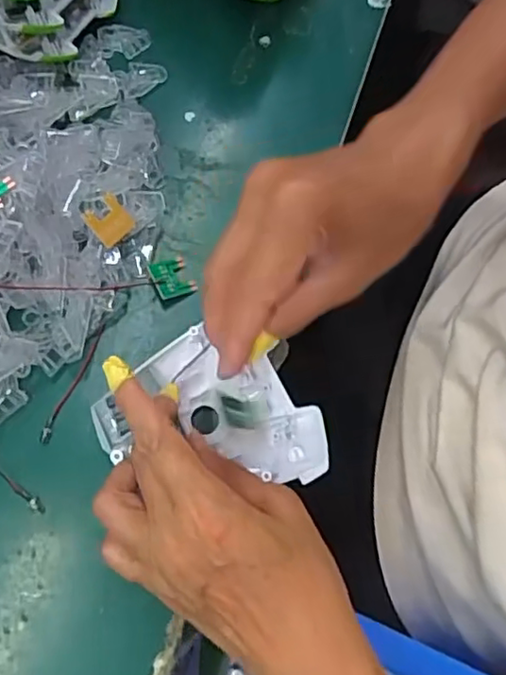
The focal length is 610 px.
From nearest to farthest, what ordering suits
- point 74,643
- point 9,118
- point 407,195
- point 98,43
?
point 407,195
point 74,643
point 9,118
point 98,43

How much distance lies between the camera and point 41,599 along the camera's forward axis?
308mm

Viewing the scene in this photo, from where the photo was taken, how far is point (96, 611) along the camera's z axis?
1.023ft

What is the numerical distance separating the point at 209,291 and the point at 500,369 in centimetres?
21.5

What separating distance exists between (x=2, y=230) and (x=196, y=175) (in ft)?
0.447

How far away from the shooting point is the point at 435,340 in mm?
433

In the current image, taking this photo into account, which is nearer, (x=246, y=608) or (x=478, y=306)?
(x=246, y=608)

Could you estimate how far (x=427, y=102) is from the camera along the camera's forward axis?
0.297 meters

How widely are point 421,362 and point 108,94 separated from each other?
0.941 feet

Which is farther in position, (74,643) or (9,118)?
(9,118)

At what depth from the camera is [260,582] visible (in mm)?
263

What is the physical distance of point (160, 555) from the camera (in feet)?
0.895

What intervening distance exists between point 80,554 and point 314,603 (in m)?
0.124

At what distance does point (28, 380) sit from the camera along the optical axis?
33.3cm

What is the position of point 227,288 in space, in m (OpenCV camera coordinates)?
(-0.011, -0.021, 0.256)

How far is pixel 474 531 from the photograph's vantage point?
403 mm

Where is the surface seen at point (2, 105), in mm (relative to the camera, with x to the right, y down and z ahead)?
(-157, -146, 352)

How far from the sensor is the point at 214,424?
33.8cm

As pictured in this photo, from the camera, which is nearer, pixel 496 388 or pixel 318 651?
pixel 318 651

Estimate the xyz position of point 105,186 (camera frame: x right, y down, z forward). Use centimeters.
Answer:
(-9.0, -9.2, 35.1)

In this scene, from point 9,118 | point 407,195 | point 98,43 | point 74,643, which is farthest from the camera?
point 98,43

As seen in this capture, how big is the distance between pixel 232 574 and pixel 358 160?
0.182m

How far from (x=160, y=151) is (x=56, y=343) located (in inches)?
5.85
